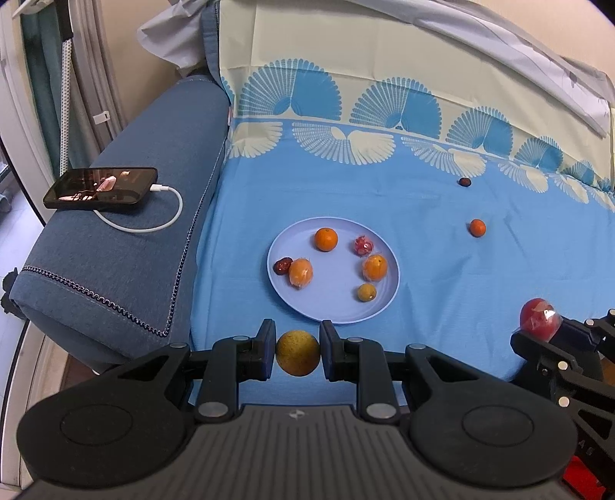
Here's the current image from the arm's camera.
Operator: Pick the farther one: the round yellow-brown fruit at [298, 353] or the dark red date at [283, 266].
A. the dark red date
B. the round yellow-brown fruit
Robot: A. the dark red date
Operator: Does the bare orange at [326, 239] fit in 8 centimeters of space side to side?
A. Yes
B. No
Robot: A. Yes
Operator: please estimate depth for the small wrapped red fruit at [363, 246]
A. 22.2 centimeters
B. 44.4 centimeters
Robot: B. 44.4 centimeters
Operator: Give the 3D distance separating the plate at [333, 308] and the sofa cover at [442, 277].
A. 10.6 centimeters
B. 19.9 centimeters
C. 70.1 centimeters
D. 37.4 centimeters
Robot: B. 19.9 centimeters
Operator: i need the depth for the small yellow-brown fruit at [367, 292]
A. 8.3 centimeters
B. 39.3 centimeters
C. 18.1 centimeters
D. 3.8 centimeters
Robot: B. 39.3 centimeters
